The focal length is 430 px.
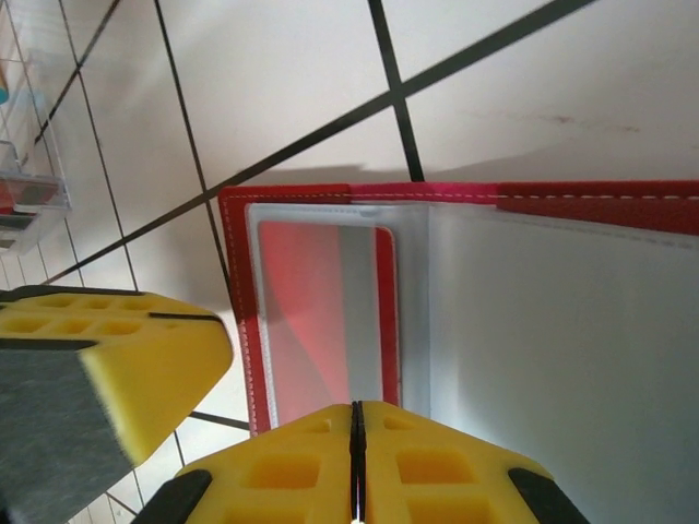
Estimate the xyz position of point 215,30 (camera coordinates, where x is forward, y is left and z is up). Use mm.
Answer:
(149, 47, 83)

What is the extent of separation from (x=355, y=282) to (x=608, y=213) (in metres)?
0.066

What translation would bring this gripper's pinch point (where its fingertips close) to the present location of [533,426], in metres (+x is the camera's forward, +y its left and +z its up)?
(0.004, -0.040, -0.002)

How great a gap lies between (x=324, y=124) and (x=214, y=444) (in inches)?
6.82

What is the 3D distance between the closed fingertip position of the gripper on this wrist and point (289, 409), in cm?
7.5

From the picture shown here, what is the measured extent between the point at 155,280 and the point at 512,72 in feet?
0.653

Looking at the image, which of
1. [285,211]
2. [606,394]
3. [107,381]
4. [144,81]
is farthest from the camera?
[144,81]

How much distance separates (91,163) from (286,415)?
19.9 centimetres

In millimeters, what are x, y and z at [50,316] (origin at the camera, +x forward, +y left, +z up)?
(123, 86, -14)

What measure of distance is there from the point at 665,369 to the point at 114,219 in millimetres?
262

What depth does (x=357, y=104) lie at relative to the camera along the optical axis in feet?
0.377

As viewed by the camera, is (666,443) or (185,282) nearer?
(666,443)

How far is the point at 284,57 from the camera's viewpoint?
0.426 feet

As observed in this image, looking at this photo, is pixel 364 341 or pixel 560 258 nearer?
pixel 560 258

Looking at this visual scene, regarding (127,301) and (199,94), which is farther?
(199,94)

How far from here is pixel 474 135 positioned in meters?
0.095

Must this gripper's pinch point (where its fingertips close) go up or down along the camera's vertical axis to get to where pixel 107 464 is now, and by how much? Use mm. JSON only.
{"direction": "down", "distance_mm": 17}

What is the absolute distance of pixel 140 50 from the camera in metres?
0.189

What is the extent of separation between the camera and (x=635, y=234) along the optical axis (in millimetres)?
76

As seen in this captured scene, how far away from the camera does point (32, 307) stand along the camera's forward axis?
0.129m

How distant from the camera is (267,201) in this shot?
0.143 metres

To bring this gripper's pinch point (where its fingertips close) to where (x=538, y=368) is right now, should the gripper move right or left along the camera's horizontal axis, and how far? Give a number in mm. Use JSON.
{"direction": "right", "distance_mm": 39}

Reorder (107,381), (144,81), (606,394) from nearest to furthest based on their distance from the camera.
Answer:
(606,394)
(107,381)
(144,81)

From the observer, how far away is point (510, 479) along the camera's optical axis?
2.38 inches

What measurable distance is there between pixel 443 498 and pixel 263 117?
123 millimetres

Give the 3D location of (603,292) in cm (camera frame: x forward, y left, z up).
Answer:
(8.2, -4.8, -0.5)

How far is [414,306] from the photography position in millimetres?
111
